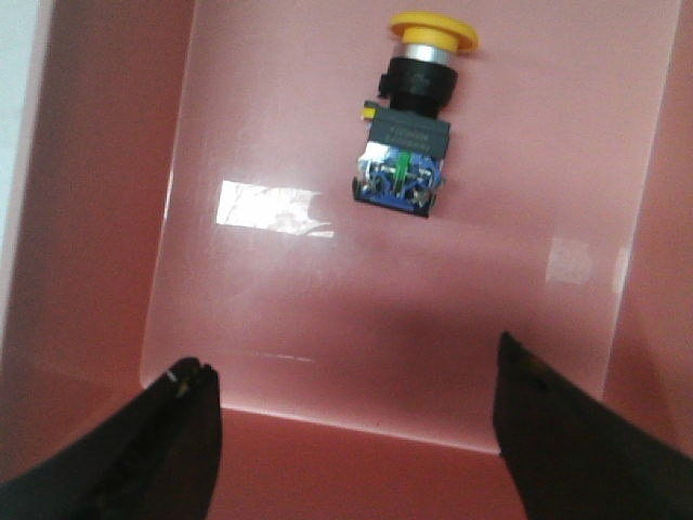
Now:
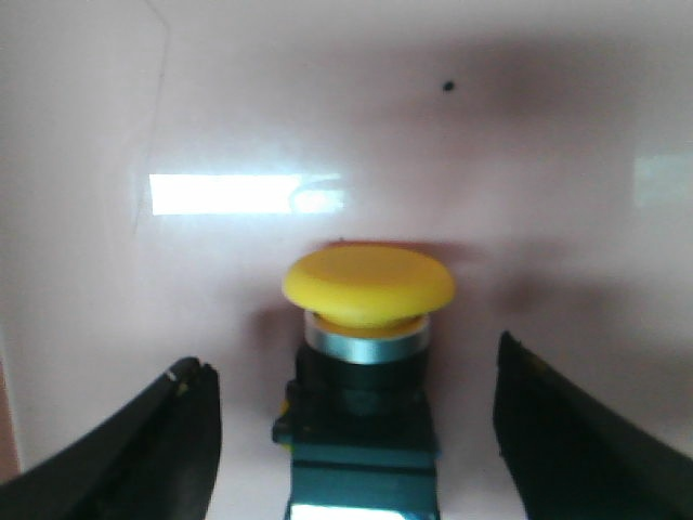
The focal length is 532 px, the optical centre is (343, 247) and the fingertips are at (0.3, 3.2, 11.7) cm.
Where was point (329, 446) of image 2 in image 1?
[395, 112]
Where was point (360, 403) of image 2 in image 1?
[419, 85]
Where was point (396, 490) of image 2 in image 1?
[426, 141]
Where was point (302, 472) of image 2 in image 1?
[377, 124]
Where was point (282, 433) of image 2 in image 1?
[370, 103]
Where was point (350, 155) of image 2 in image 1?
out of view
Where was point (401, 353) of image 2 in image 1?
[444, 61]
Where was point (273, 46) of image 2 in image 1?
out of view
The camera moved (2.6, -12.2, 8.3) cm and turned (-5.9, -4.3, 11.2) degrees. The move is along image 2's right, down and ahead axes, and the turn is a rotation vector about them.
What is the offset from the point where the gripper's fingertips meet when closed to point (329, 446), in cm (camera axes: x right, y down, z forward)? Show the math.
In image 1: (395, 112)
Lens distortion: small
With the camera's turn undone = (395, 112) rotated by (5.9, 4.3, -11.2) degrees = (404, 39)
Disparity in y = 39 − 446 = -407 px
Pixels from centre = 39 − 247 = -208 px
Depth = (focal length × move down − pixels from centre × move ahead) / disparity = (532 × (-12.2) − (-208) × 8.3) / (-407) = (-6490.4 − (-1726.4)) / (-407) = -4764 / (-407) = 11.7 cm
Right of the camera = (x − centre x) × depth / focal length = (329 − 343) × 11.7 / 532 = -0.3 cm
Down from the camera = (y − centre y) × depth / focal length = (446 − 247) × 11.7 / 532 = 4.4 cm
Offset = (right, down, depth) − fingertips = (-0.3, 4.4, 11.7) − (0.3, 3.2, 11.7) = (-0.6, 1.2, 0.0) cm
Between the fingers? maybe
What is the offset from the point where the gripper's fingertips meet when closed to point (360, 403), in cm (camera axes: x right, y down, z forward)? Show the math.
In image 1: (419, 85)
Lens distortion: small
With the camera's turn undone = (419, 85) rotated by (5.9, 4.3, -11.2) degrees = (424, 4)
Disparity in y = 4 − 403 = -399 px
Pixels from centre = 4 − 247 = -243 px
Depth = (focal length × move down − pixels from centre × move ahead) / disparity = (532 × (-12.2) − (-243) × 8.3) / (-399) = (-6490.4 − (-2016.9)) / (-399) = -4473.5 / (-399) = 11.2 cm
Right of the camera = (x − centre x) × depth / focal length = (360 − 343) × 11.2 / 532 = 0.4 cm
Down from the camera = (y − centre y) × depth / focal length = (403 − 247) × 11.2 / 532 = 3.3 cm
Offset = (right, down, depth) − fingertips = (0.4, 3.3, 11.2) − (0.3, 3.2, 11.7) = (0.1, 0.1, -0.5) cm
Between the fingers? yes
